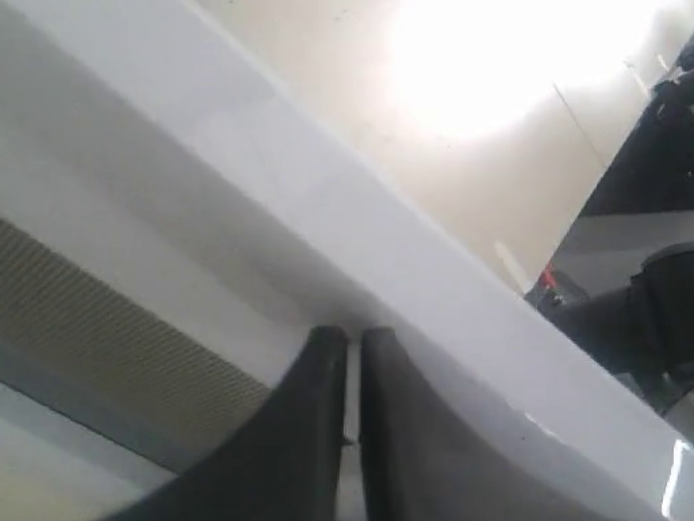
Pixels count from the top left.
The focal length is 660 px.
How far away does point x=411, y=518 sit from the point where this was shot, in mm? 63 mm
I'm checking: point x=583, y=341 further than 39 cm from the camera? yes
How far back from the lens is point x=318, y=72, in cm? 53.5 cm
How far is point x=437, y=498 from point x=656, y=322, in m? 0.466 m
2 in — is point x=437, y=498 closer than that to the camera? no
